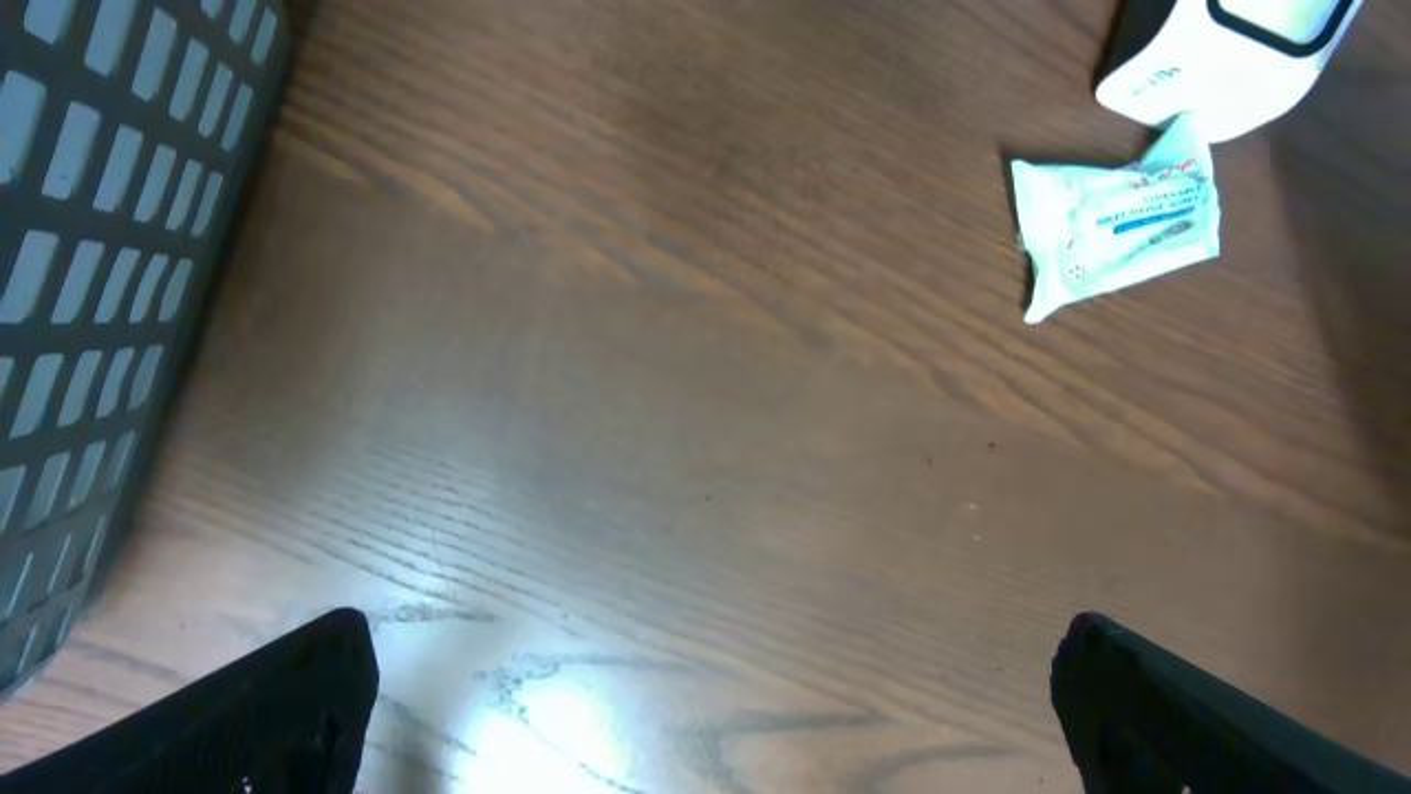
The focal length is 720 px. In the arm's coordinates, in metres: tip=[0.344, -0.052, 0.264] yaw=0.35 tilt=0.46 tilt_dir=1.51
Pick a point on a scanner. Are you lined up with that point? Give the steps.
Scanner: at (1224, 56)
Spot straight below the gripper: (600, 442)
Offset right in the picture: about 0.298 m
Offset up in the picture: about 0.195 m
Picture right, in the arm's axes = (cos(yaw), sin(yaw)) = (cos(0.35), sin(0.35)) = (0.939, 0.343)
Picture up, in the arm's axes = (-sin(yaw), cos(yaw)) = (-0.343, 0.939)
Move = offset right * picture right + offset up * picture up = 0.298 * (0.939, 0.343) + 0.195 * (-0.343, 0.939) = (0.213, 0.285) m
Target = tip + move = (0.344, -0.052) + (0.213, 0.285) = (0.557, 0.233) m
Distance to move = sqrt(0.213^2 + 0.285^2) = 0.356 m
Lined up (within 0.02 m)? 0.356 >= 0.02, so no
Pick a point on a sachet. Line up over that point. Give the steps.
Sachet: at (1118, 221)
Spot straight below the gripper: (600, 442)
Offset right in the picture: about 0.283 m
Offset up in the picture: about 0.122 m
Picture right, in the arm's axes = (cos(yaw), sin(yaw)) = (cos(0.35), sin(0.35)) = (0.939, 0.343)
Picture up, in the arm's axes = (-sin(yaw), cos(yaw)) = (-0.343, 0.939)
Move = offset right * picture right + offset up * picture up = 0.283 * (0.939, 0.343) + 0.122 * (-0.343, 0.939) = (0.224, 0.212) m
Target = tip + move = (0.344, -0.052) + (0.224, 0.212) = (0.568, 0.160) m
Distance to move = sqrt(0.224^2 + 0.212^2) = 0.308 m
Lined up before the move (within 0.02 m)? 0.308 >= 0.02, so no
